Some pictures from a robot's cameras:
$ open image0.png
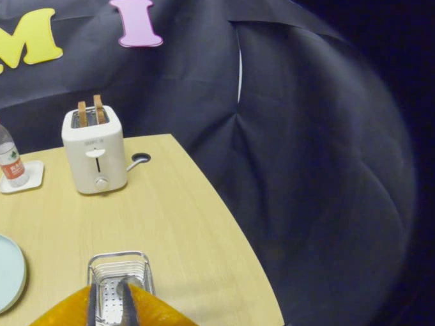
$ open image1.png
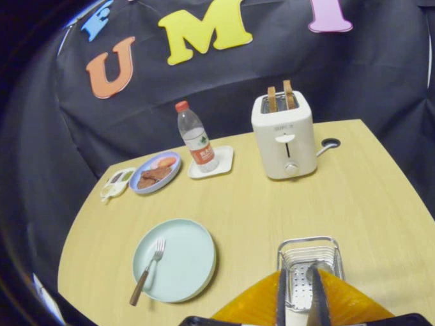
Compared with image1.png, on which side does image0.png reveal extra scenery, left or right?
Right.
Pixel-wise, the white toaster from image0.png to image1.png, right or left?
Right.
